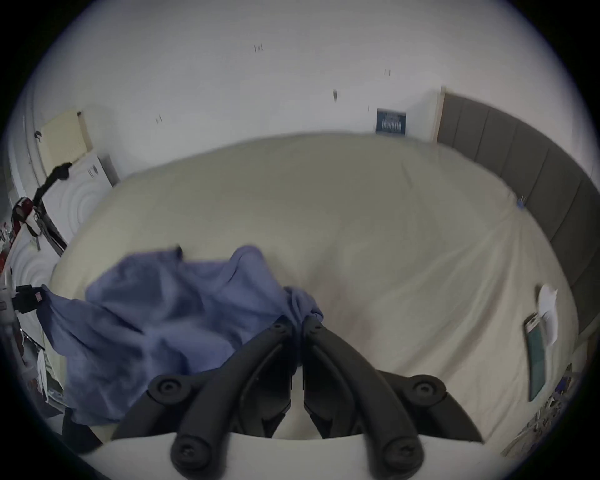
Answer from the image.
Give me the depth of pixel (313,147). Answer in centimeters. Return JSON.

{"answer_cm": 55.8}

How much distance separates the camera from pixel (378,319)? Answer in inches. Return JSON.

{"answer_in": 7.1}

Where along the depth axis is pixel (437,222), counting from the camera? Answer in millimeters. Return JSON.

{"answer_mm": 269}

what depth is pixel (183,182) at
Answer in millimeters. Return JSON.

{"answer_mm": 475}

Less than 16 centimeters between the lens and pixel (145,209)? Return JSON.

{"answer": false}

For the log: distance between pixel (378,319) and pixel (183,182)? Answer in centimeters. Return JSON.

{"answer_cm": 61.8}

